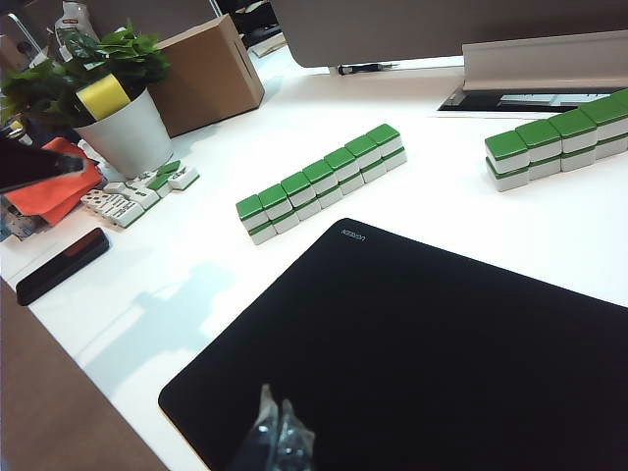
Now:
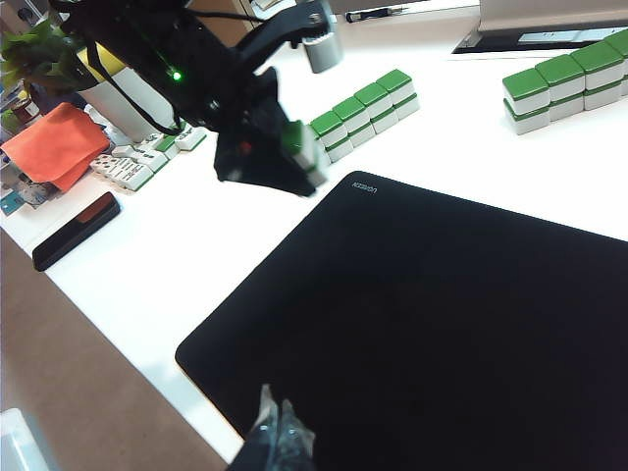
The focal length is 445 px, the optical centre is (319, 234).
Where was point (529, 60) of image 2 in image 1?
[510, 121]
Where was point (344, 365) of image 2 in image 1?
[330, 414]
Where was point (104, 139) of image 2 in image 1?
[96, 175]
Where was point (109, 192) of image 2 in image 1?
[98, 228]
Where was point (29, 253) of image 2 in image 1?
[13, 286]
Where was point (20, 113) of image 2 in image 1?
[12, 144]
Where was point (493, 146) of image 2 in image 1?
[475, 201]
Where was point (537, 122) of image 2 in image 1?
[517, 180]
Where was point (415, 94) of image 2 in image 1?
[403, 148]
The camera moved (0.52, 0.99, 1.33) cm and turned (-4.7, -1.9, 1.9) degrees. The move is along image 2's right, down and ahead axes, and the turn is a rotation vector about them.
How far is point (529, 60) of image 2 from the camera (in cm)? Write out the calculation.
Same point in image 1: (510, 121)
Lens distortion: small
Without the rotation = (510, 121) rotated by (4.7, 1.9, -1.9) degrees = (528, 72)
Shift in y = 72 - 60 = 12 px
Pixels from centre = 72 - 234 = -162 px
Depth = (focal length * move down - pixels from centre * move ahead) / shift = (445 * 0.99 - (-162) * 1.33) / 12 = (440.55 - (-215.46)) / 12 = 656.01 / 12 = 54.7 cm
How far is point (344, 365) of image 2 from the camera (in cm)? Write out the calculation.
Same point in image 1: (330, 414)
Lens distortion: small
Without the rotation = (330, 414) rotated by (4.7, 1.9, -1.9) degrees = (349, 372)
Shift in y = 372 - 365 = 7 px, too small to triangulate
Estimated depth: about 35.3 cm
